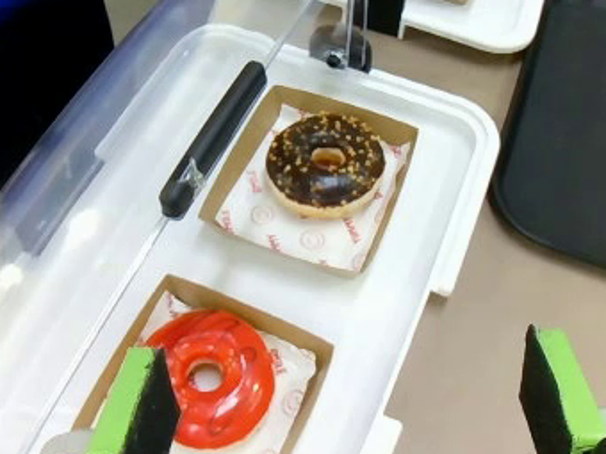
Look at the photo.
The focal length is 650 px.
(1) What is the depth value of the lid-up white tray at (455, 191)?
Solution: 51.5 cm
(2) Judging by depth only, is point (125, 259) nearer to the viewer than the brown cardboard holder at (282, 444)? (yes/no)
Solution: No
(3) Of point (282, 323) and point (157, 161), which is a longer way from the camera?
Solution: Point (157, 161)
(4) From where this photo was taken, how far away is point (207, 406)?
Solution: 40.0 cm
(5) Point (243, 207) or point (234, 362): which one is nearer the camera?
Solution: Point (234, 362)
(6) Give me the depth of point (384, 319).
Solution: 46.3 cm
